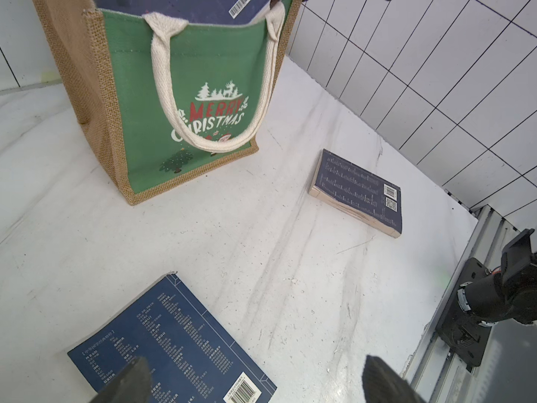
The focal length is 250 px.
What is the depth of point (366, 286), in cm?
40.1
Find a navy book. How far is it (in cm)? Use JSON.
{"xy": [212, 391], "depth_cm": 26.9}
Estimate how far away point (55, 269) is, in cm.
29.6
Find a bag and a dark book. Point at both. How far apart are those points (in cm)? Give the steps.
Bag: at (170, 85), depth ≈ 23.2 cm
Dark book: at (344, 186), depth ≈ 48.1 cm
Difference in the image plane ≈ 25.8 cm
Depth difference = 48.1 - 23.2 = 24.9 cm
Total distance = √(difference in the image plane² + depth difference²) = √(25.8² + 24.9²) = 35.9 cm
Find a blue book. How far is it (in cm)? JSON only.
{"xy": [222, 17], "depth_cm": 23.8}
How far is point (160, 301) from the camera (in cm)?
29.8
